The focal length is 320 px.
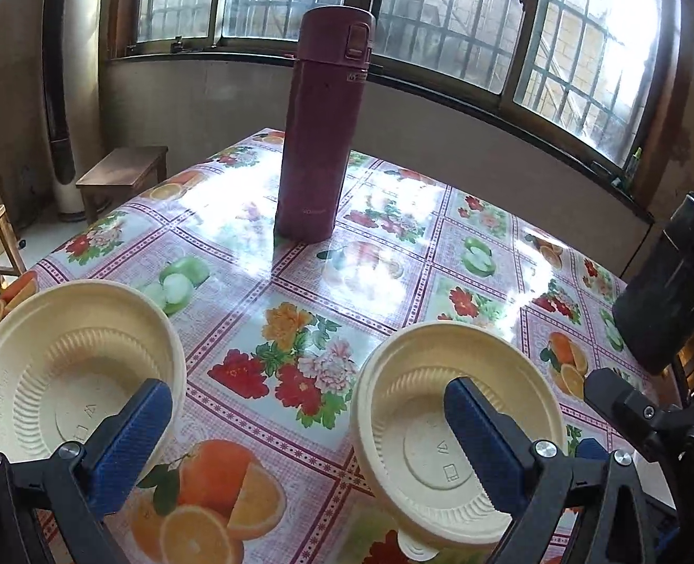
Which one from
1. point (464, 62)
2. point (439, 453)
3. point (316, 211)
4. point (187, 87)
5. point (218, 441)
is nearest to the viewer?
point (218, 441)

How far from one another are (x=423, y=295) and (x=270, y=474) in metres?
0.206

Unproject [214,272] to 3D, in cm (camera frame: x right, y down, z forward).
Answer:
(-11.3, -0.9, 26.2)

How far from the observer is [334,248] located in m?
0.326

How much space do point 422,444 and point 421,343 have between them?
6.6 cm

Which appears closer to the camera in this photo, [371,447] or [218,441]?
[371,447]

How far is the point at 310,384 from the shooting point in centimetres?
20.6

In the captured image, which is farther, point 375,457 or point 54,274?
point 54,274

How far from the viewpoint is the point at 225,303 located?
24.0cm

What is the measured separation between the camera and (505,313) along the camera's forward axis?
0.312m

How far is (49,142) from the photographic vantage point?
0.987 meters

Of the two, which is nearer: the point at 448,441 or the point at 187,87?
the point at 448,441

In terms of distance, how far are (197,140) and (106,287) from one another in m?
1.417

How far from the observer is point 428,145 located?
41.01 inches

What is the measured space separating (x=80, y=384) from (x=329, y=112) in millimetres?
279

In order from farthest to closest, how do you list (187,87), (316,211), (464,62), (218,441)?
(187,87)
(464,62)
(316,211)
(218,441)

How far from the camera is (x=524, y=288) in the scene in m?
0.356

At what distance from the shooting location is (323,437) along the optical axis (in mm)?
180

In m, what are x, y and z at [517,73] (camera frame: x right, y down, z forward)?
(0.645, -0.740, 0.873)

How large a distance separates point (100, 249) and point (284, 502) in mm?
263

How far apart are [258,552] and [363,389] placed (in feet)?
0.349

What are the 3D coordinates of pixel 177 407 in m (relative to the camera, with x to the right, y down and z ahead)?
(-0.076, 0.058, 0.126)

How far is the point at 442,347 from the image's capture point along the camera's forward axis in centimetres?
21.1
